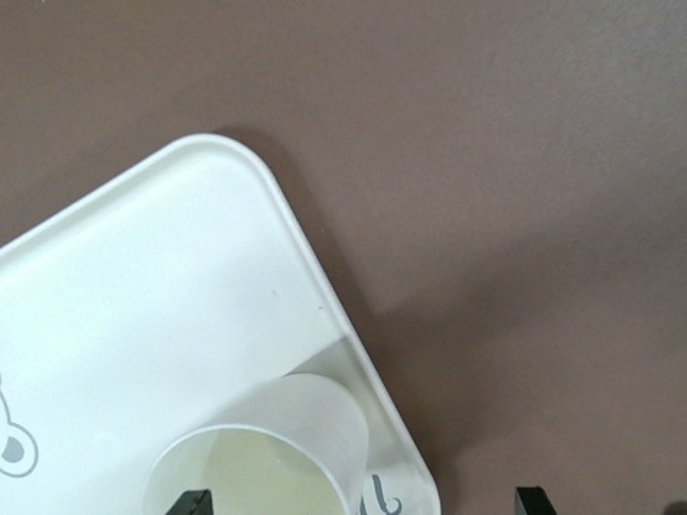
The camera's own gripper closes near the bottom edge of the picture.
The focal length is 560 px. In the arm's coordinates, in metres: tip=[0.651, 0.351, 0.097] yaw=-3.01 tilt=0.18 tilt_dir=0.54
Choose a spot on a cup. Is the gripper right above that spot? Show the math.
Cup: at (279, 460)
Going straight down, the gripper lands at: (411, 384)
Gap right in the image: about -0.064 m
Gap up in the image: about -0.039 m
Image right, in the arm's axes = (cos(yaw), sin(yaw)) = (cos(-3.01), sin(-3.01)) = (-0.991, -0.131)
Image up, in the arm's axes = (-sin(yaw), cos(yaw)) = (0.131, -0.991)
Move = gap right * image right + gap up * image up = -0.064 * (-0.991, -0.131) + (-0.039) * (0.131, -0.991) = (0.058, 0.047) m
Target = tip + move = (0.651, 0.351) + (0.058, 0.047) = (0.709, 0.398) m
Distance to move = sqrt(0.058^2 + 0.047^2) = 0.075 m
Lined up (within 0.02 m)? 0.075 >= 0.02, so no
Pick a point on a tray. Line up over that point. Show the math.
Tray: at (173, 292)
Going straight down, the gripper lands at: (411, 384)
Gap right in the image: about -0.113 m
Gap up in the image: about 0.043 m
Image right, in the arm's axes = (cos(yaw), sin(yaw)) = (cos(-3.01), sin(-3.01)) = (-0.991, -0.131)
Image up, in the arm's axes = (-sin(yaw), cos(yaw)) = (0.131, -0.991)
Move = gap right * image right + gap up * image up = -0.113 * (-0.991, -0.131) + 0.043 * (0.131, -0.991) = (0.118, -0.028) m
Target = tip + move = (0.651, 0.351) + (0.118, -0.028) = (0.769, 0.323) m
Distance to move = sqrt(0.118^2 + (-0.028)^2) = 0.121 m
Already lined up (within 0.02 m)? 0.121 >= 0.02, so no
